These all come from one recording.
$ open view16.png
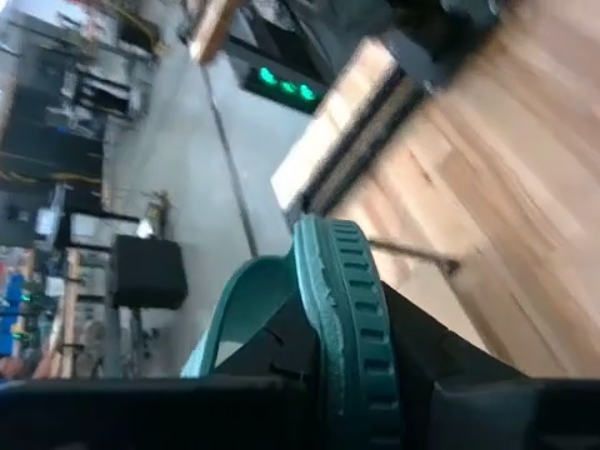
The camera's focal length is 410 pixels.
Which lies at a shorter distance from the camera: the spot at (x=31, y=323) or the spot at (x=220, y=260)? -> The spot at (x=220, y=260)
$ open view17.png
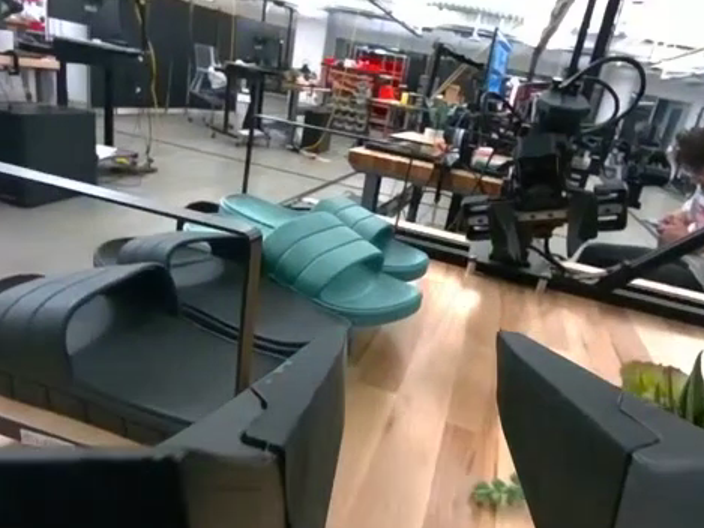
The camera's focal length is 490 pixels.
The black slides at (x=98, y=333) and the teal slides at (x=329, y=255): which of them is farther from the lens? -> The teal slides
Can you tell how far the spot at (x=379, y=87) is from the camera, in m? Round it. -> About 5.0 m
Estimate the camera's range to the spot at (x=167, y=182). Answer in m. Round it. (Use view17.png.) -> About 4.3 m
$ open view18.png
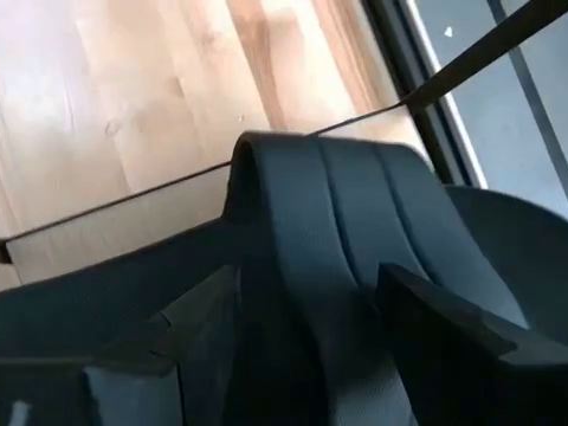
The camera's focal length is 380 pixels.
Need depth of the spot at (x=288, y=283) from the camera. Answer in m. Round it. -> About 0.1 m
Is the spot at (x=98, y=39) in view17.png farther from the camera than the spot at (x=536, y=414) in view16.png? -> Yes
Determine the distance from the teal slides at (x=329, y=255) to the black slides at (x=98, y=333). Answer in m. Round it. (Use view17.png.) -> About 0.2 m
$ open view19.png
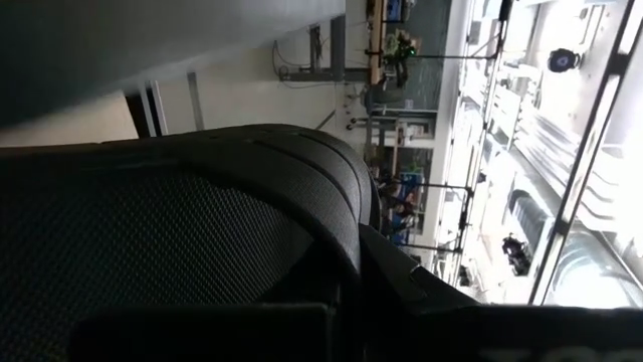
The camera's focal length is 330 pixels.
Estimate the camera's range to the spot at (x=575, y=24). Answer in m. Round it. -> About 3.1 m
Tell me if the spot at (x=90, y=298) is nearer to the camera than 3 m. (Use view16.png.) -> No
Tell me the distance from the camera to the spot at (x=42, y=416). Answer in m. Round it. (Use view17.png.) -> About 0.3 m
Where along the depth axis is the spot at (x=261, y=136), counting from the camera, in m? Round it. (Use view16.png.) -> About 2.9 m
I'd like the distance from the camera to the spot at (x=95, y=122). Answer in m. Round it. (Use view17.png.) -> About 3.5 m
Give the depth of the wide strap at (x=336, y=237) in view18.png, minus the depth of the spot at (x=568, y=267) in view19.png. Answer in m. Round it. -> -2.9 m
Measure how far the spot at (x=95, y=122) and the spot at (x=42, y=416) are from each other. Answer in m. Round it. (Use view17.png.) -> About 3.7 m
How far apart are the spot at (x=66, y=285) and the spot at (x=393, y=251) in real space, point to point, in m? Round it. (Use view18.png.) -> About 0.1 m
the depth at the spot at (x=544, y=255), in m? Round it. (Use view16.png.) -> About 0.4 m
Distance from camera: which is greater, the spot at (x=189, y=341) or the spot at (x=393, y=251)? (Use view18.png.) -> The spot at (x=393, y=251)
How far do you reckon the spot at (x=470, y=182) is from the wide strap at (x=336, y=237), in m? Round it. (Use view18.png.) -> About 0.2 m
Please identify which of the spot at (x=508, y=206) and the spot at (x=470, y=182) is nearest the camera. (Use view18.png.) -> The spot at (x=508, y=206)
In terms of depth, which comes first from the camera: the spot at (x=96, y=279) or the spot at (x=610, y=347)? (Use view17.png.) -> The spot at (x=96, y=279)
